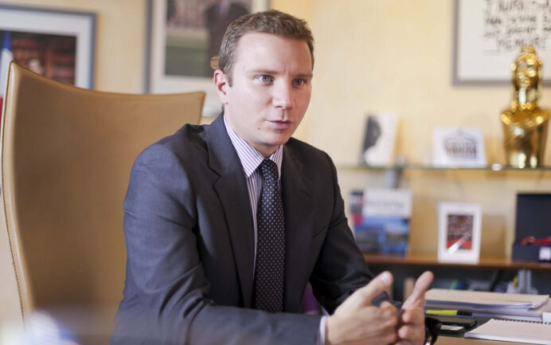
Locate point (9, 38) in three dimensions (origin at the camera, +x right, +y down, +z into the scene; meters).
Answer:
(-1.19, -0.60, 2.94)

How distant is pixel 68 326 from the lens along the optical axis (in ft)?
4.78

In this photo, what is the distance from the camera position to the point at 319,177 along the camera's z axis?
162cm

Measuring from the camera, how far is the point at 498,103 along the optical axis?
308 cm

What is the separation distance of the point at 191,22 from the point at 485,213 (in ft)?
5.46

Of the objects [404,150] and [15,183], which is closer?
[15,183]

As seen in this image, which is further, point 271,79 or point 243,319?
point 271,79

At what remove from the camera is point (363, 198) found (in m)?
3.04

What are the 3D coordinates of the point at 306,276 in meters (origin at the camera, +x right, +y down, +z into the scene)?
(0.07, 0.24, 1.50)

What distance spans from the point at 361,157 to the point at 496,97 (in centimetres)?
69

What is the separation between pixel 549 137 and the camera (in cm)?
299

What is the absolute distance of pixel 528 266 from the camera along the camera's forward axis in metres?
2.74

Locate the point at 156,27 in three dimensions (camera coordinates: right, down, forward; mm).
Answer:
(-566, -689, 3125)

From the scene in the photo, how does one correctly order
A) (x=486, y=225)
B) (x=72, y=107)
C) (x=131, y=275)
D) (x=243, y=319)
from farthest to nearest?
(x=486, y=225) → (x=72, y=107) → (x=131, y=275) → (x=243, y=319)

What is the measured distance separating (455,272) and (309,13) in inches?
56.9

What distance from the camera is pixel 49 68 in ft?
9.84

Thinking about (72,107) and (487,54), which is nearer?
(72,107)

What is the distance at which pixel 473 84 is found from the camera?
10.2ft

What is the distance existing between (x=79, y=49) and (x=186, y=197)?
1.98 metres

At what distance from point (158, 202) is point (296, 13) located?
7.10 feet

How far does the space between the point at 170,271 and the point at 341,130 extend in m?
2.16

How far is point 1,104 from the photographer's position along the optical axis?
9.61ft

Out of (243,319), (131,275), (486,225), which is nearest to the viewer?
(243,319)
